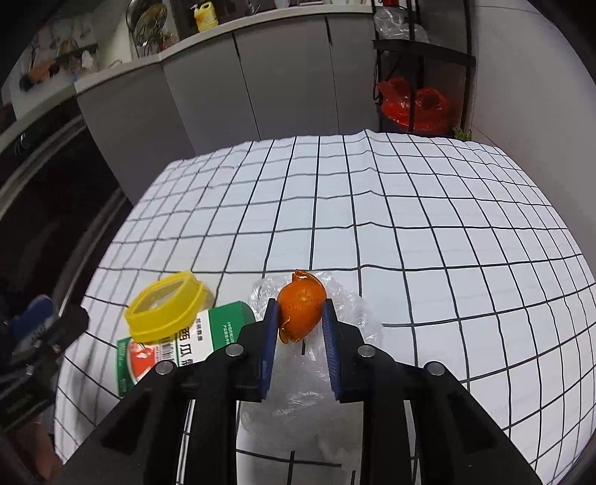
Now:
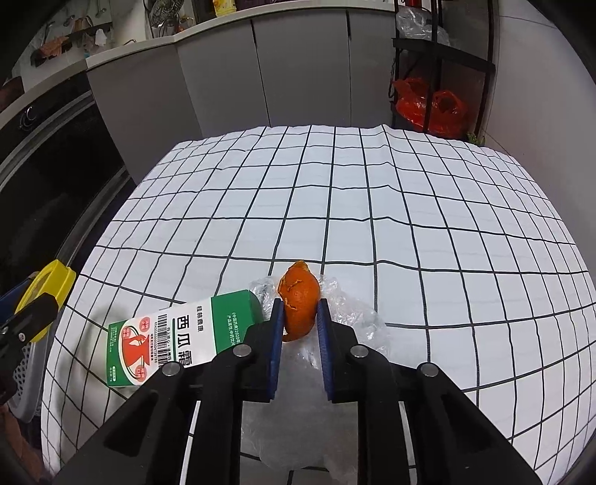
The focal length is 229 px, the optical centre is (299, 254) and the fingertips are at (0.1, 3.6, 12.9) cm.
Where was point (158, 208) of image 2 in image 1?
[155, 229]
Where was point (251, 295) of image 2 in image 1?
[244, 305]
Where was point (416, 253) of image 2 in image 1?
[399, 255]
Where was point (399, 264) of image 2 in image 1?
[383, 267]
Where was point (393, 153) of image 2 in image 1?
[376, 158]
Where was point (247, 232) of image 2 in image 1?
[239, 247]
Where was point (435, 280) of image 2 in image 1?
[419, 279]
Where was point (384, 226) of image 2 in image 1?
[368, 231]
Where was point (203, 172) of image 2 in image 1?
[195, 191]
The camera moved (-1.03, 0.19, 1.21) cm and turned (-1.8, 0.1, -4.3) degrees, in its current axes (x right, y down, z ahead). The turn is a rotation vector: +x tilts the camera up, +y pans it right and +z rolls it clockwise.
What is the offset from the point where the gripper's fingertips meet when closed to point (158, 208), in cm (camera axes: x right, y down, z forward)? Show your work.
In image 1: (155, 229)
Lens distortion: too large to triangulate
Estimated depth ≈ 24.6 cm
Right of the camera ≈ -17.9 cm
Down from the camera ≈ -5.9 cm
From the fingertips = (right, down, depth) − fingertips = (-17.9, -5.9, 24.6) − (0.1, 3.6, 12.9) = (-18.0, -9.5, 11.7) cm
Between the fingers? no
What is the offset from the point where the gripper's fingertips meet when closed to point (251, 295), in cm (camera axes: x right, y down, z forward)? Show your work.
In image 1: (244, 305)
Lens distortion: too large to triangulate
Estimated depth ≈ 13.7 cm
Right of the camera = (x − centre x) × depth / focal length = (251 − 299) × 13.7 / 229 = -2.9 cm
Down from the camera = (y − centre y) × depth / focal length = (295 − 254) × 13.7 / 229 = 2.5 cm
From the fingertips = (right, down, depth) − fingertips = (-2.9, 2.5, 13.7) − (0.1, 3.6, 12.9) = (-3.0, -1.1, 0.8) cm
Between the fingers? maybe
